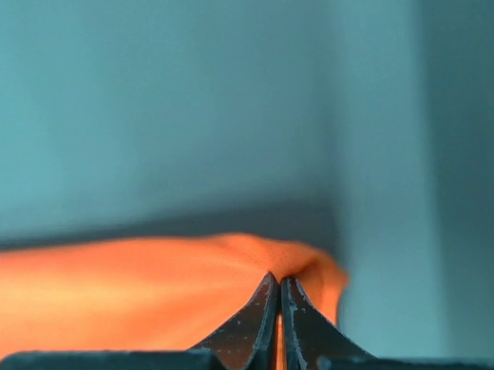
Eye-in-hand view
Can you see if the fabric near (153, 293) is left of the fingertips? yes
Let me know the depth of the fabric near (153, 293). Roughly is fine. Roughly 18 cm from the viewpoint.
